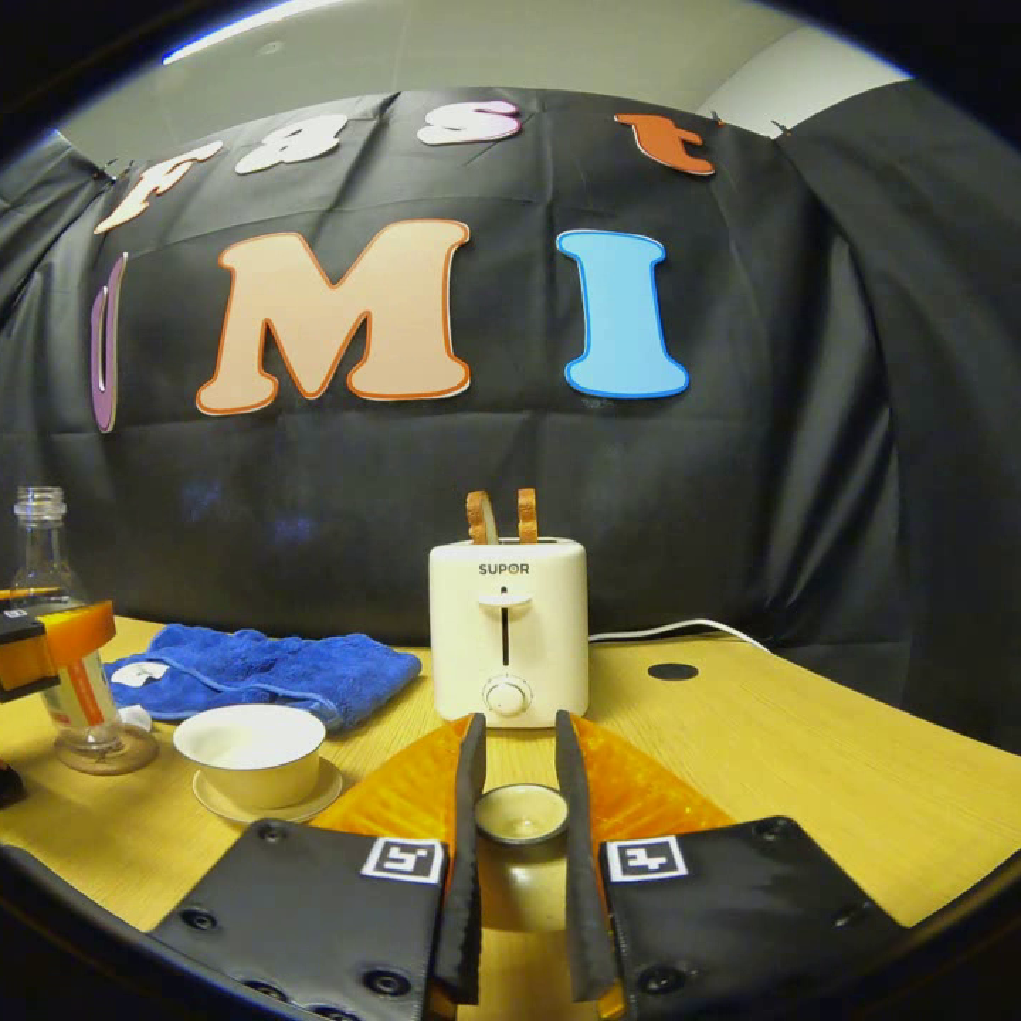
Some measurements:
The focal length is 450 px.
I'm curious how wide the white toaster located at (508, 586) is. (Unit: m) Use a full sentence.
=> For the white toaster located at (508, 586), the width is 0.128 meters.
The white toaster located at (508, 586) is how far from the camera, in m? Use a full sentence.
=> The estimated depth of the white toaster located at (508, 586) from the camera is 0.336 meters.
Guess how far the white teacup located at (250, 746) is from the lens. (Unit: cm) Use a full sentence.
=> Relative to the camera, the white teacup located at (250, 746) sits at a depth of 20.0 centimeters.
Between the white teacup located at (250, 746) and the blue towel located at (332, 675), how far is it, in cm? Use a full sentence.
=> In the real scene, the blue towel located at (332, 675) and the white teacup located at (250, 746) are separated by 16.4 centimeters, point to point.
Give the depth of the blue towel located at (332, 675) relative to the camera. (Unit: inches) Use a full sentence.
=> The camera is separated from the blue towel located at (332, 675) by 14.3 inches.
